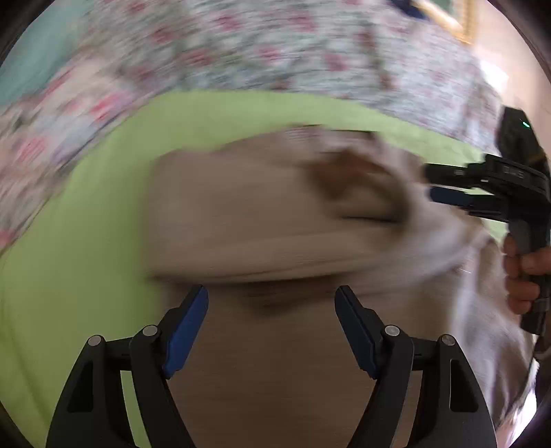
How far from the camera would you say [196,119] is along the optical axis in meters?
0.294

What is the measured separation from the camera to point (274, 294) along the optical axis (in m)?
0.151

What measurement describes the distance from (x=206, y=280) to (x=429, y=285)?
203 millimetres

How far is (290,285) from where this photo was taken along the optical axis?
156 mm

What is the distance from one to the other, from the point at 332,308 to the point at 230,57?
0.455 metres

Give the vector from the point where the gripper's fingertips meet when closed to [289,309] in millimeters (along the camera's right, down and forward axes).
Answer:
(13, 22, 16)

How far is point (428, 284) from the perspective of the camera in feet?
0.534

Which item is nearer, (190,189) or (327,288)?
(327,288)

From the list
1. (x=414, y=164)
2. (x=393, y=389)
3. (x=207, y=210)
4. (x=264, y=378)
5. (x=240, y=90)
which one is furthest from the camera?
(x=240, y=90)

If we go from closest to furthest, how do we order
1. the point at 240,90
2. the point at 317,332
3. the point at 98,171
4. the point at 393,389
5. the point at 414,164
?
the point at 393,389
the point at 317,332
the point at 98,171
the point at 414,164
the point at 240,90

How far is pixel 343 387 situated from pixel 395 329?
0.079 meters

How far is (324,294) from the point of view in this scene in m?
0.156

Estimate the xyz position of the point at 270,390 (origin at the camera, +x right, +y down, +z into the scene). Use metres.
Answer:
(-0.001, 0.099, 0.106)

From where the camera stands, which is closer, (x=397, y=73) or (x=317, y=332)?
(x=317, y=332)

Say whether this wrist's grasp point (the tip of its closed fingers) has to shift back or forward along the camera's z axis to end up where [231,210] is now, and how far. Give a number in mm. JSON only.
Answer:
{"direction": "forward", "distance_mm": 51}

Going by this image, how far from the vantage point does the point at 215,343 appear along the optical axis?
0.123 metres

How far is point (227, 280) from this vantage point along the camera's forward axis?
149 mm

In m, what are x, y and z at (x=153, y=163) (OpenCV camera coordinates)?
(-0.152, -0.088, 0.236)

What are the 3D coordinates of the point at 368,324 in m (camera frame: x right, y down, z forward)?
(0.040, 0.038, 0.075)

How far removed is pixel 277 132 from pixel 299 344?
0.843ft

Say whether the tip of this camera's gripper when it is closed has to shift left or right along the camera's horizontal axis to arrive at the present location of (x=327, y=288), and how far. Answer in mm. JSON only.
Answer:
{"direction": "right", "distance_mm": 44}

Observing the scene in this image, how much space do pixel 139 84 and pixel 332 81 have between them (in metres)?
0.438

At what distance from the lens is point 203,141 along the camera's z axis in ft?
0.888

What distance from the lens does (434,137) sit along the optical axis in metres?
0.410

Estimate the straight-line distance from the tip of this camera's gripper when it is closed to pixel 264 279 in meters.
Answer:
0.021
